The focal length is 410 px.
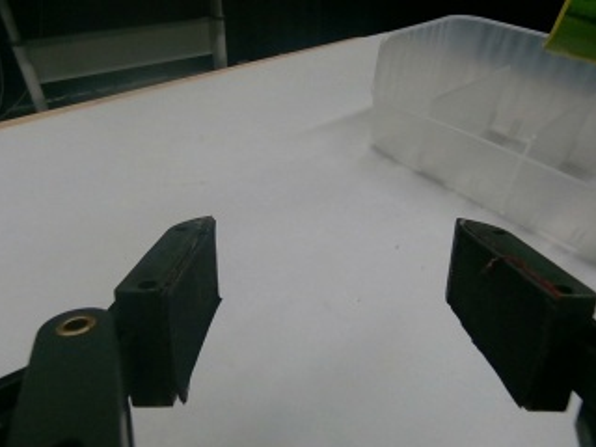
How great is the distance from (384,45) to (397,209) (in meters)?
0.135

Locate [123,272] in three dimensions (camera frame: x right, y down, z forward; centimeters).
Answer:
(-10.5, 3.0, 24.1)

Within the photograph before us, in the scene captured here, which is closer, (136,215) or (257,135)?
(136,215)

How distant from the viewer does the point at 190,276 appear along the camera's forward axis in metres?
0.082

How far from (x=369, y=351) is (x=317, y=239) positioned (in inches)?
3.43

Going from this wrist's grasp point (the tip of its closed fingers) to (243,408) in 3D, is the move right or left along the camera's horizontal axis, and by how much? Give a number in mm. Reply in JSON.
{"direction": "left", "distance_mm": 34}

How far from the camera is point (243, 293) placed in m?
0.235

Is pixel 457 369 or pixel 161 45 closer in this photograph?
pixel 457 369

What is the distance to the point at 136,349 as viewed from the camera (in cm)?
7.2

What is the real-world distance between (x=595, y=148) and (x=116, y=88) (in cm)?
168.7

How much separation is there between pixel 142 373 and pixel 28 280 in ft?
0.669

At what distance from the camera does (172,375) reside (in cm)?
7.4

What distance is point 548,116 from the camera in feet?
1.182

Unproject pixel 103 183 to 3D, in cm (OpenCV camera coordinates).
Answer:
(-14.9, -3.1, 30.7)

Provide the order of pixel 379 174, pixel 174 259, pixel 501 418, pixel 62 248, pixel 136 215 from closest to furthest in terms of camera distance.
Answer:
pixel 174 259 → pixel 501 418 → pixel 62 248 → pixel 136 215 → pixel 379 174

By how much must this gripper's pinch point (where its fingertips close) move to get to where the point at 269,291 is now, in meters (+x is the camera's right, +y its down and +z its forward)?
(-0.026, 0.032, 0.123)

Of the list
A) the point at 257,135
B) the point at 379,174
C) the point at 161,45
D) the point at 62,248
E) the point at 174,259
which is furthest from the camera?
the point at 161,45

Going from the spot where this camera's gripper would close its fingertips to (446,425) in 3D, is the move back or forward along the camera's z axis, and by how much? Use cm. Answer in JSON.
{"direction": "forward", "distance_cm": 7.0}

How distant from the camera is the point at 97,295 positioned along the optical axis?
0.228 metres

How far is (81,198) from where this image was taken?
29.2cm

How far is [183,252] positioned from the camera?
3.31 inches

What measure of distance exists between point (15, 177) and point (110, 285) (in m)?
0.148

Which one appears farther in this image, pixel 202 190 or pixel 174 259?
pixel 202 190

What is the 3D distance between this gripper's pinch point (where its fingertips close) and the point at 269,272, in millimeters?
139

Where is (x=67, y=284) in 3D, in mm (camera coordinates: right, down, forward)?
(-134, 35, 232)

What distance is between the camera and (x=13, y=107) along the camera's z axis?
149.3 cm

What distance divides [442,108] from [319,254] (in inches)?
6.24
